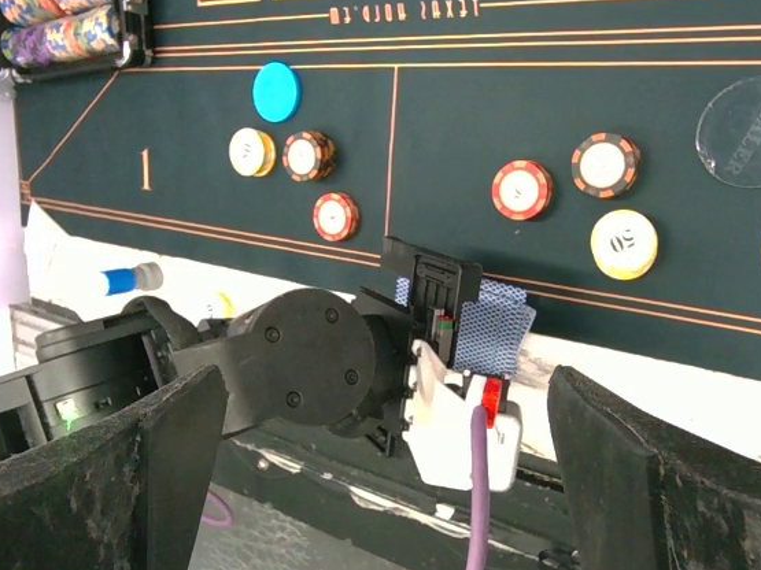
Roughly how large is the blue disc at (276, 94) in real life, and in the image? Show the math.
True span ≈ 5.1 cm
Edges: (276, 62), (276, 122)
Span in the image = 122 - 62 = 60 px
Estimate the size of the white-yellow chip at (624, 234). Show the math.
True span ≈ 4.5 cm
Edges: (624, 210), (624, 280)
Span in the image = 280 - 210 = 70 px
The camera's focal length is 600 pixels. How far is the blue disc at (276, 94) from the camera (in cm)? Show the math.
Depth = focal length × true span / span in the image = 600 × 5.1 / 60 = 51.0 cm
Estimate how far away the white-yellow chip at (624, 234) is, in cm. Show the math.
Depth = focal length × true span / span in the image = 600 × 4.5 / 70 = 38.6 cm
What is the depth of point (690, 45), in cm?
36.0
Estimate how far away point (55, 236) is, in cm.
73.4
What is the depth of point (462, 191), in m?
0.45
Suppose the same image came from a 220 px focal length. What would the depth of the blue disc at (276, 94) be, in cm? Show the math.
Depth = focal length × true span / span in the image = 220 × 5.1 / 60 = 18.7 cm
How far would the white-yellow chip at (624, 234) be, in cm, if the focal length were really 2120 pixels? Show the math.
Depth = focal length × true span / span in the image = 2120 × 4.5 / 70 = 136.3 cm
